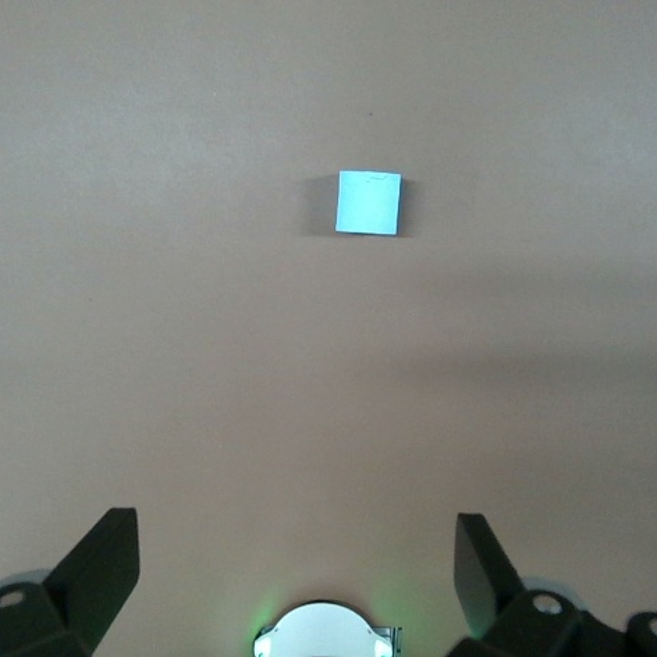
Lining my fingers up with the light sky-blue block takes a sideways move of 4.8cm right.
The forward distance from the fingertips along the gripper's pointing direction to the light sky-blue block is 39.4cm.
